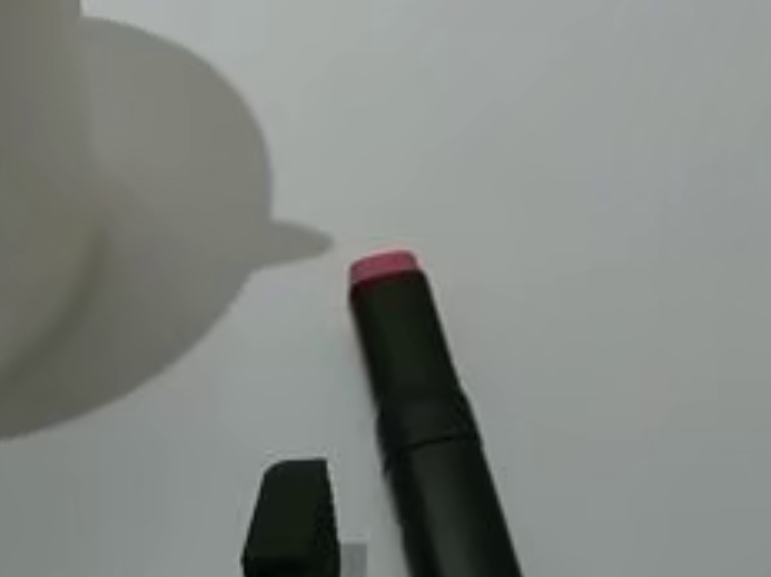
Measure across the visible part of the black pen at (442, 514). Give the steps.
Real span ≈ 1.6 cm
Endpoints: (397, 528), (500, 497)
Apparent span = sqrt((500 - 397)^2 + (528 - 497)^2) = 108 px
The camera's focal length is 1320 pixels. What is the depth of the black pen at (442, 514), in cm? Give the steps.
Distance from the camera = focal length * real span / apparent span = 1320 * 1.6 / 108 = 19.6 cm
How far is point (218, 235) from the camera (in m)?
0.236
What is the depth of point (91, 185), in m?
0.217
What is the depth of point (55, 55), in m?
0.176
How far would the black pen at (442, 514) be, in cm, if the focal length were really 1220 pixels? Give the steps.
Distance from the camera = focal length * real span / apparent span = 1220 * 1.6 / 108 = 18.1 cm
